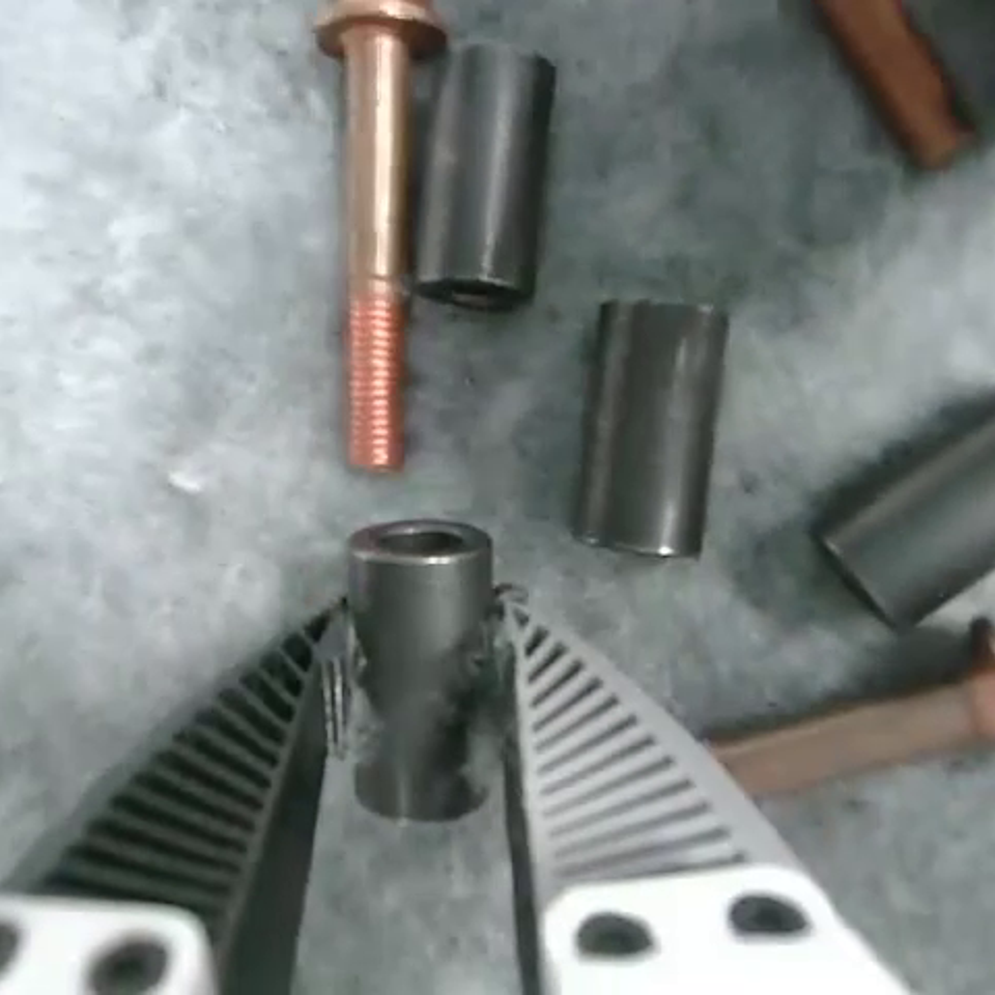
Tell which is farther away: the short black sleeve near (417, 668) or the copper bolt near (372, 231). The copper bolt
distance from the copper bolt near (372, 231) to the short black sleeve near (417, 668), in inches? 2.6 in
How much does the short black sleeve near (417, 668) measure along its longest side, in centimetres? 3.9 cm
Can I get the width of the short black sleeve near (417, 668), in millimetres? 17 mm
